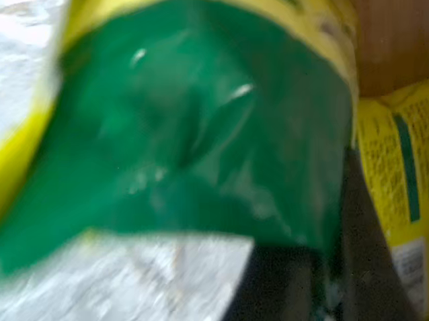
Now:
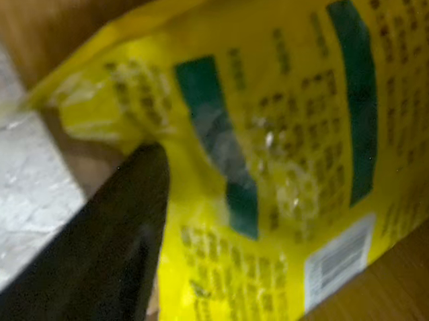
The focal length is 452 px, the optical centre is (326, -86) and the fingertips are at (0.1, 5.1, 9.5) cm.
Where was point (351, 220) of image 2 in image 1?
[412, 235]
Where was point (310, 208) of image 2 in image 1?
[389, 205]
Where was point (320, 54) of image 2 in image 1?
[389, 127]
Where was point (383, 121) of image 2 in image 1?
[419, 171]
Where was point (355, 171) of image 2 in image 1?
[409, 195]
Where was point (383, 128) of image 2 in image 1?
[419, 175]
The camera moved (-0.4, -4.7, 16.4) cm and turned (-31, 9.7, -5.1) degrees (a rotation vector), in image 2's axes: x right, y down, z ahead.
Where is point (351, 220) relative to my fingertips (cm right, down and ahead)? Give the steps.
In image 1: (412, 235)
Lens distortion: small
With the camera's turn undone = (412, 235) rotated by (31, -9.7, 5.1) degrees = (311, -51)
Shift in y = -51 − 220 = -271 px
Pixels from centre = -51 − (-86) = 35 px
Depth = (focal length × move down − pixels from centre × move ahead) ÷ shift = (452 × (-4.7) − 35 × 16.4) ÷ (-271) = (-2124.4 − 574) ÷ (-271) = -2698.4 ÷ (-271) = 10.0 cm
Right of the camera ≈ 0.6 cm
Down from the camera ≈ 6.3 cm
From the fingertips = (right, down, depth) − fingertips = (0.6, 6.3, 10.0) − (0.1, 5.1, 9.5) = (0.5, 1.2, 0.5) cm
If I closed now, would that point be between the fingertips? maybe
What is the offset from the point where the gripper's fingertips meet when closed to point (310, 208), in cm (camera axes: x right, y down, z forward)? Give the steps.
In image 1: (389, 205)
Lens distortion: small
With the camera's turn undone = (389, 205) rotated by (31, -9.7, 5.1) degrees = (295, -72)
Shift in y = -72 − 208 = -280 px
Pixels from centre = -72 − (-86) = 14 px
Depth = (focal length × move down − pixels from centre × move ahead) ÷ shift = (452 × (-4.7) − 14 × 16.4) ÷ (-280) = (-2124.4 − 229.6) ÷ (-280) = -2354 ÷ (-280) = 8.4 cm
Right of the camera ≈ -0.3 cm
Down from the camera ≈ 5.1 cm
From the fingertips = (right, down, depth) − fingertips = (-0.3, 5.1, 8.4) − (0.1, 5.1, 9.5) = (-0.4, 0.0, -1.1) cm
If I closed now, would that point be between the fingertips? yes
